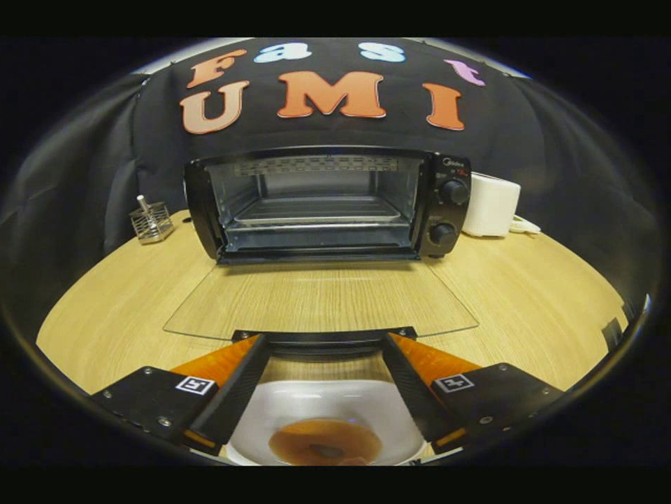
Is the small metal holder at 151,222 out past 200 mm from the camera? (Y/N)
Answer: Y.
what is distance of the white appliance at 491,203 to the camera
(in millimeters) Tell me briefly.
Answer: 356 mm.
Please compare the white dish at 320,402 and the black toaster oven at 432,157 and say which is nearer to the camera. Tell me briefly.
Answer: Going with the white dish.
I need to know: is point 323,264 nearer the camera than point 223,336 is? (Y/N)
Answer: N.
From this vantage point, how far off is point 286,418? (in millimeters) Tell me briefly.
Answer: Point 286,418 sits about 110 mm away.
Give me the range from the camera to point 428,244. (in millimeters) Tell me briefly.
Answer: About 286 mm from the camera.
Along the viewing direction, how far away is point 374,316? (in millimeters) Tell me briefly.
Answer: That's 216 mm.
